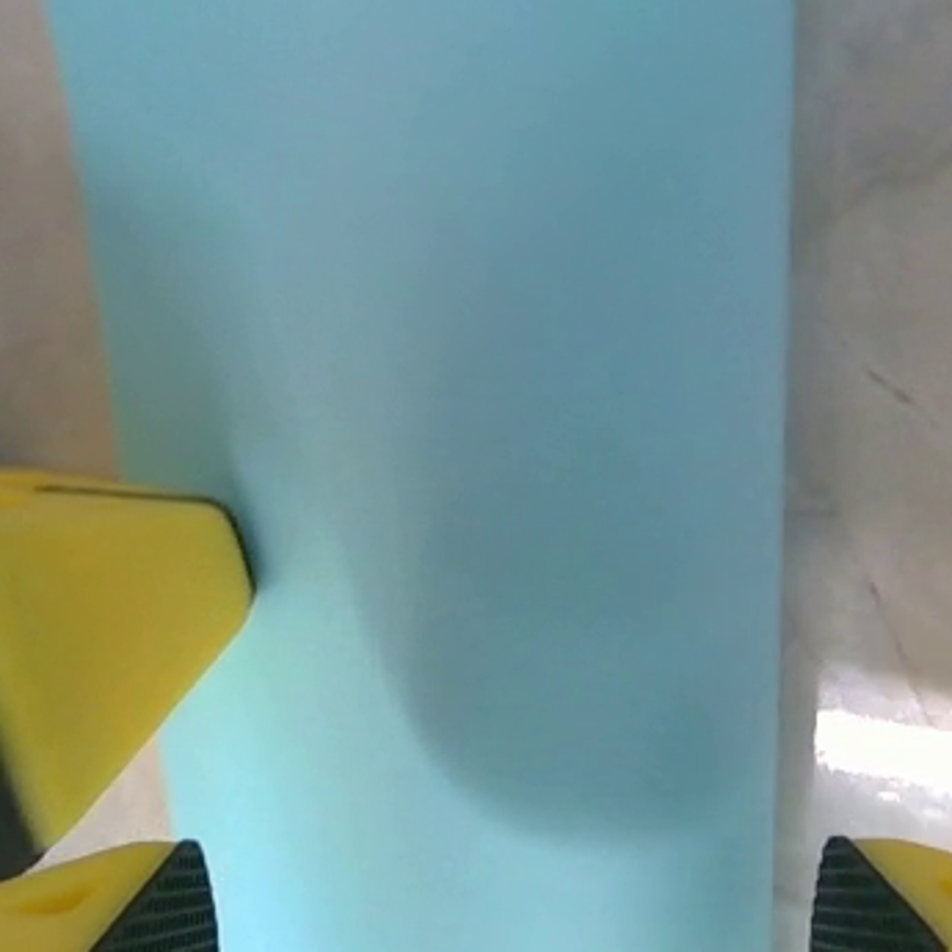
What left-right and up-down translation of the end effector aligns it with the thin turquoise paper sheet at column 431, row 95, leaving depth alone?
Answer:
left by 0.8 cm, up by 5.9 cm
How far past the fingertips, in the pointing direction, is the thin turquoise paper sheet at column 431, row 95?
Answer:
about 4.9 cm
